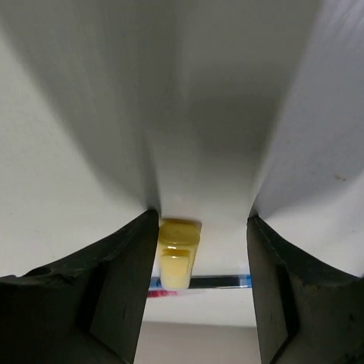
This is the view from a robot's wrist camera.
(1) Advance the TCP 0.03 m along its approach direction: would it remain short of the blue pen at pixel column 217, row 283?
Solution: no
